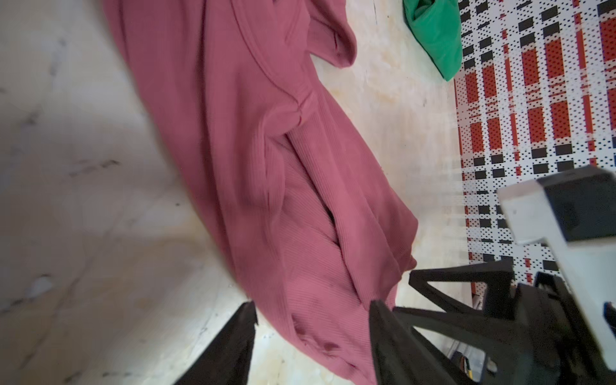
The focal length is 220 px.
What's the hand-relative offset to the green fabric located at 433,16?
1: left 18 cm, down 16 cm and forward 32 cm
2: right 18 cm, up 16 cm and forward 32 cm
3: right 18 cm, down 16 cm and forward 32 cm
4: left 18 cm, up 16 cm and forward 32 cm
2

What is the distance between the camera and the pink cloth located at 311,225?
1: 4 cm
2: 16 cm
3: 8 cm
4: 2 cm
2

